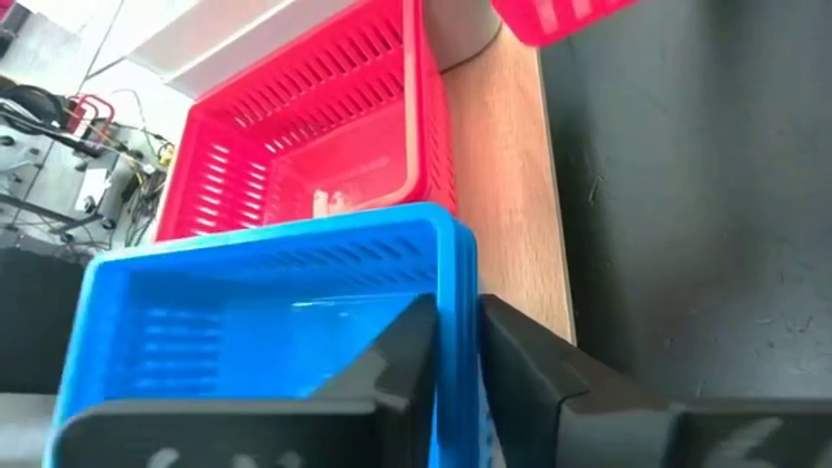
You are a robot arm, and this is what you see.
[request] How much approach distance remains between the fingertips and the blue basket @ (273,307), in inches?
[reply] Looks like 3.0 in.
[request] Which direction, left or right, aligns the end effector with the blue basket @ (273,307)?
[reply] For the blue basket @ (273,307), it's left.
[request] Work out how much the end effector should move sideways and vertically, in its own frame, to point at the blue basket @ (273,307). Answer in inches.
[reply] It's 3.1 in to the left and 1.6 in down in the gripper's frame.
